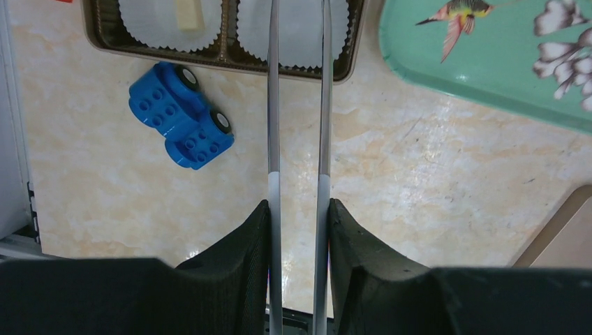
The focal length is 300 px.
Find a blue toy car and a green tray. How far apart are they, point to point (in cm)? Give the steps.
Blue toy car: at (171, 107), depth ≈ 25.3 cm
Green tray: at (521, 36), depth ≈ 24.6 cm
Difference in the image plane ≈ 29.6 cm
Depth difference = 25.3 − 24.6 = 0.7 cm
Total distance = √(difference in the image plane² + depth difference²) = √(29.6² + 0.7²) = 29.6 cm
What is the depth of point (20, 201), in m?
0.385
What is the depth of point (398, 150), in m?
0.293
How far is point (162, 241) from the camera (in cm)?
35.4
